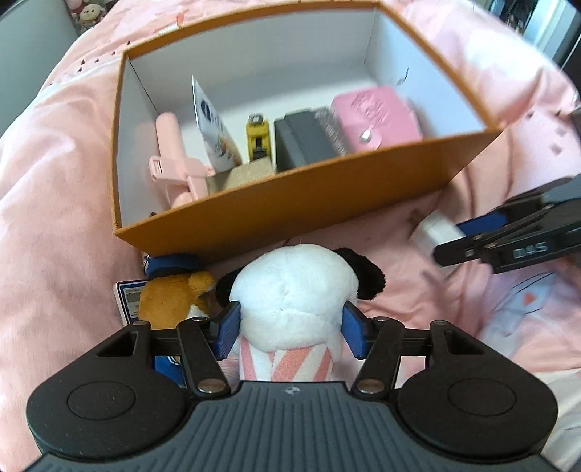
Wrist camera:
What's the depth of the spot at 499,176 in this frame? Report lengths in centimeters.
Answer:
22.5 centimeters
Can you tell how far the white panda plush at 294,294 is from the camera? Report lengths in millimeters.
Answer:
133 millimeters
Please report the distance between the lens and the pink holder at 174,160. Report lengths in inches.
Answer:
9.0 inches
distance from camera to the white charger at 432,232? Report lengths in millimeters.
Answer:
218 millimeters
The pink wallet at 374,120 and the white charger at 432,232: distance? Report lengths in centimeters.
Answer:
11.6 centimeters
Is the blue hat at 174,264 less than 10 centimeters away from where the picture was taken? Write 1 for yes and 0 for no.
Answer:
0
